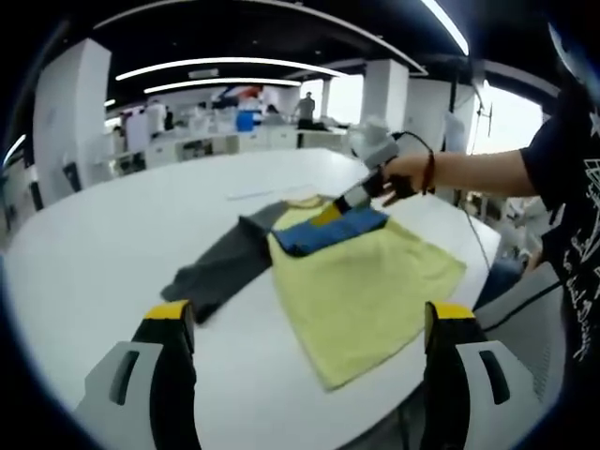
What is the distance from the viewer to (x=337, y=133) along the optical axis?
2.83 meters

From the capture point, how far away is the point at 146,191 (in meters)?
0.55

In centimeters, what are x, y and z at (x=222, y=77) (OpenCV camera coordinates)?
(-284.1, -477.6, 492.5)

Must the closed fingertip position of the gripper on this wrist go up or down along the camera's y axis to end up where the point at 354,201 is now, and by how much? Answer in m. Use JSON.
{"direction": "up", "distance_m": 0.081}

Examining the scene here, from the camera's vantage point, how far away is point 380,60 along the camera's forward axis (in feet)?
10.89

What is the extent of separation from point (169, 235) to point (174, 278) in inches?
5.89

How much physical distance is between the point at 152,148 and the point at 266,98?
531.1cm

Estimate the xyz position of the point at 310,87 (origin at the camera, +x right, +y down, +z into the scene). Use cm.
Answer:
(11.3, -462.1, 583.2)

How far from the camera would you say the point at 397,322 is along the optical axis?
0.23 m

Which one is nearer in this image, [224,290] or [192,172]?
[224,290]

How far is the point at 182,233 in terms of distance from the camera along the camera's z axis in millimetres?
371

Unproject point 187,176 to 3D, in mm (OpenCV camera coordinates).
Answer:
(-492, -179, 698)

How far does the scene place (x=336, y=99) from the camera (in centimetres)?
540.5

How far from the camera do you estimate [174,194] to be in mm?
544

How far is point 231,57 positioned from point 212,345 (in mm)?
5540

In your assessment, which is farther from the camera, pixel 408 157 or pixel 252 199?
pixel 252 199

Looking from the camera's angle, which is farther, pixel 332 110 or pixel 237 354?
pixel 332 110

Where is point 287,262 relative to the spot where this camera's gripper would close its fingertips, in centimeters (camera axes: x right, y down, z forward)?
(-3.2, 2.1, 20.7)

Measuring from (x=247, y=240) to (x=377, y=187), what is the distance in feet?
0.84

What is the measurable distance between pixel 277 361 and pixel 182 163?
104.3 cm

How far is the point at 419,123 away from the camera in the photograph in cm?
406.1

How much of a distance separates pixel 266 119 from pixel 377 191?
15.244 ft

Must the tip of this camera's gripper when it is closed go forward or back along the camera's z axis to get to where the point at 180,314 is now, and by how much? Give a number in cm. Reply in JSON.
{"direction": "back", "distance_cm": 4.6}

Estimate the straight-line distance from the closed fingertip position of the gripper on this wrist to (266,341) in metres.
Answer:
0.13

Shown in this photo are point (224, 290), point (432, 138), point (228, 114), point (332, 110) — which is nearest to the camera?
point (224, 290)

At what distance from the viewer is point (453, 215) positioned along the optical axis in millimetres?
570

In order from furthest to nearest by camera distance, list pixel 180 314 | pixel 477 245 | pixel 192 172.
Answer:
pixel 192 172 > pixel 477 245 > pixel 180 314
